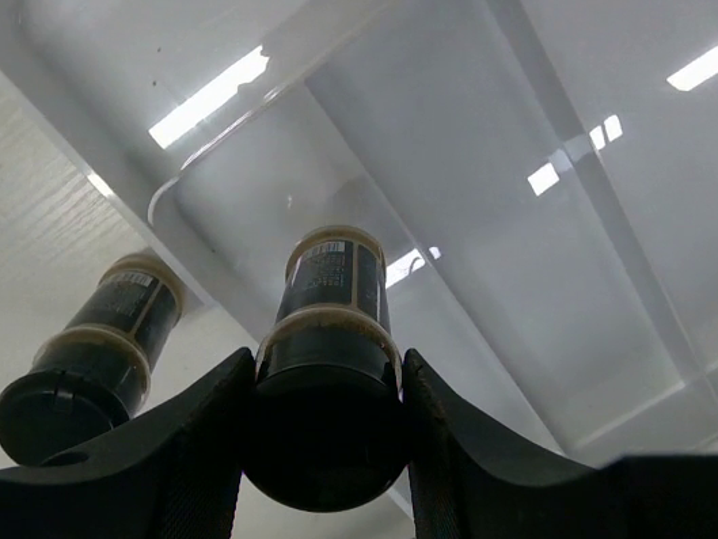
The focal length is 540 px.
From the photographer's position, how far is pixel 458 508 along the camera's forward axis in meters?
0.072

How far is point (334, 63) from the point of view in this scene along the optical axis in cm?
22.4

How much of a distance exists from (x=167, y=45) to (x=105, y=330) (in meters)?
0.116

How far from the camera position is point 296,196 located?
0.242 meters

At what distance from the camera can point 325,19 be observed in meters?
0.218

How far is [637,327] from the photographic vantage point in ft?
0.946

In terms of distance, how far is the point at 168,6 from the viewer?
210mm

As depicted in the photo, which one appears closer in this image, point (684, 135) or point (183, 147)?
point (183, 147)

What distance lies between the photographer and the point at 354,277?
16.6 cm

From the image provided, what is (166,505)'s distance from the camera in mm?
75

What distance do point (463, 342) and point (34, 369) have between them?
0.197m

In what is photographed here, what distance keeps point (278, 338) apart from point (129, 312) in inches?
3.75

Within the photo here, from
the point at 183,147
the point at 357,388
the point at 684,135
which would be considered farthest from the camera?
the point at 684,135

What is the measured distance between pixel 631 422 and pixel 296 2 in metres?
0.286

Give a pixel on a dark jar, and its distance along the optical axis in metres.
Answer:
[334,284], 0.159 metres

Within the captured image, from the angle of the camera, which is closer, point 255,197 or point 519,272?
point 255,197

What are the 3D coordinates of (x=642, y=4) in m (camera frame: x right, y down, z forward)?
(0.118, -0.110, 0.228)

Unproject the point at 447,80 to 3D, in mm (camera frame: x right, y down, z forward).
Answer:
(37, -80, 231)
